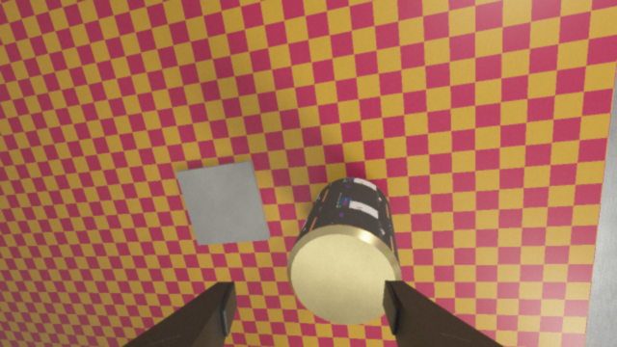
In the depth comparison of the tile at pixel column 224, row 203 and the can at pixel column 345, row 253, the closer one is the can.
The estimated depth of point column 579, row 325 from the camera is 26.9 cm.
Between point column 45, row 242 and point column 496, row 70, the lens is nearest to point column 496, row 70.
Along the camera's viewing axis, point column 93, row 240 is 36.7 cm out.
